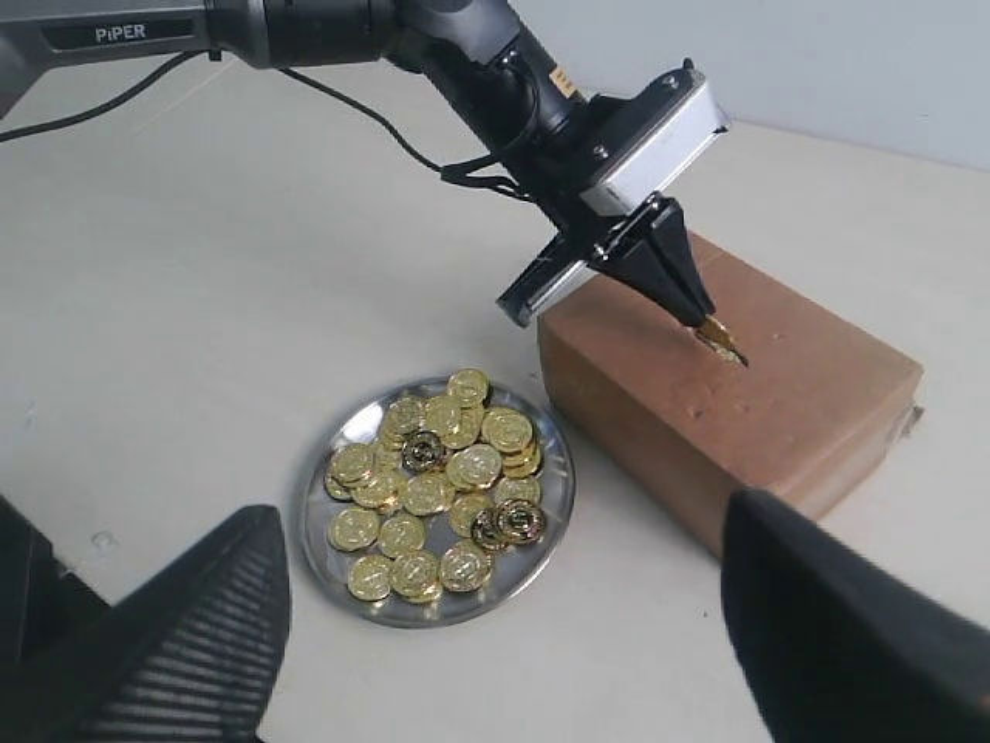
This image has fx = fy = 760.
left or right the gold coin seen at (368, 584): left
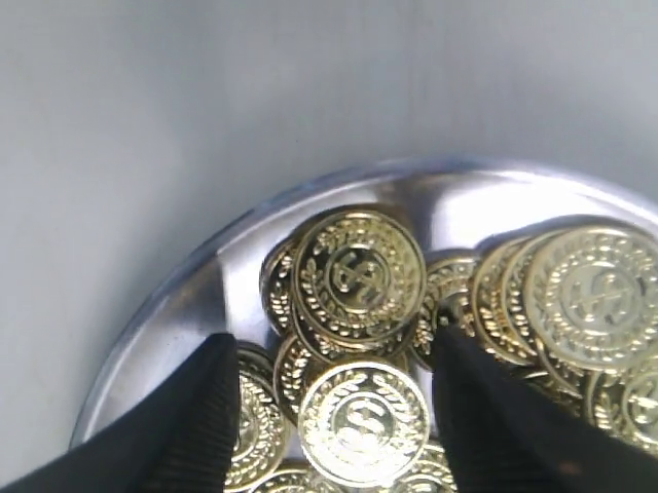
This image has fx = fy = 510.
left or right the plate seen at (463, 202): right
